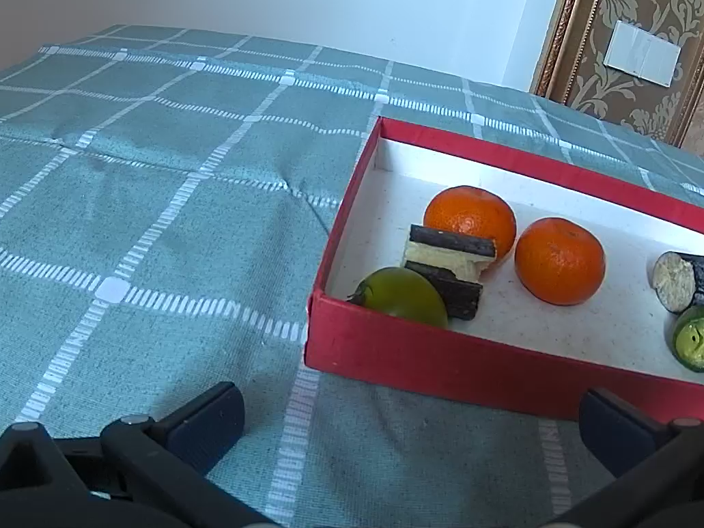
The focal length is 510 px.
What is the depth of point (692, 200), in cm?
45.4
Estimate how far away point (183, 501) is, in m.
0.067
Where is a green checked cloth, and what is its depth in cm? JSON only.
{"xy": [105, 231], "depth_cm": 20.8}
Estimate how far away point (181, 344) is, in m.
0.168
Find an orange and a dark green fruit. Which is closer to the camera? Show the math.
Orange: at (556, 258), depth: about 22.6 cm
Dark green fruit: at (397, 292), depth: about 17.3 cm
Compare the depths: 17.3 < 22.6
Closer: dark green fruit
